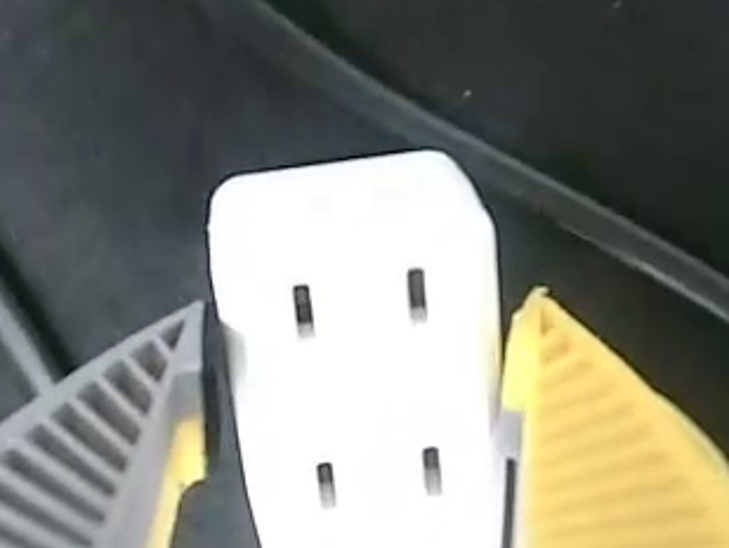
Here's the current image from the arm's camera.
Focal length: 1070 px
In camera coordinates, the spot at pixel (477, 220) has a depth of 11.7 cm.
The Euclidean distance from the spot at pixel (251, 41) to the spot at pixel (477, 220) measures 3.5 cm.
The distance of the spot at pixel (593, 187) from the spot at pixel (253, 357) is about 4.6 cm.
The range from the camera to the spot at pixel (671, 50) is 12.7 cm.
